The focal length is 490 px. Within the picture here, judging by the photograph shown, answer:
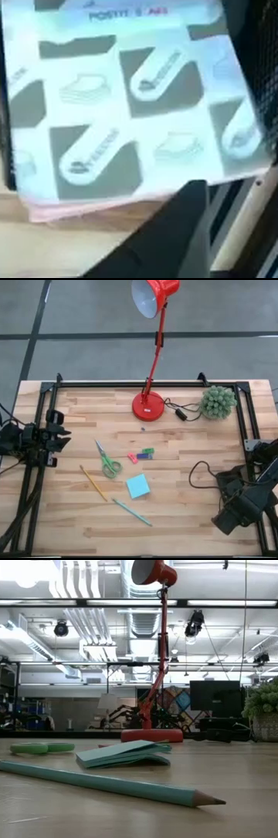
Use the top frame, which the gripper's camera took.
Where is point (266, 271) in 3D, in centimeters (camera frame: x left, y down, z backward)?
(-7.5, 7.8, -28.5)

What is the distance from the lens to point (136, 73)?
166 millimetres

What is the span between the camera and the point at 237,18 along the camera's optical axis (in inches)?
8.13

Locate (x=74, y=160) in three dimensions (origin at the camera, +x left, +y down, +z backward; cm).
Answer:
(1.8, 0.6, -15.2)

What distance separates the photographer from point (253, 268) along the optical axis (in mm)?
289

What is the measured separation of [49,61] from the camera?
166 mm

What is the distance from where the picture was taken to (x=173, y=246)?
0.248ft

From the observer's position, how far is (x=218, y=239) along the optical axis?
271mm

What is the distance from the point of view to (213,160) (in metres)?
0.15

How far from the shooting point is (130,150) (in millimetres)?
155

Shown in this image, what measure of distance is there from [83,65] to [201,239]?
0.314 feet

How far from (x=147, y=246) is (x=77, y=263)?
0.644 feet

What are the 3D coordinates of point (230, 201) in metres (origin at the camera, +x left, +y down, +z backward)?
(-0.049, 0.033, -0.258)

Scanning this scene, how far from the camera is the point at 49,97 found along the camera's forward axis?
160 mm
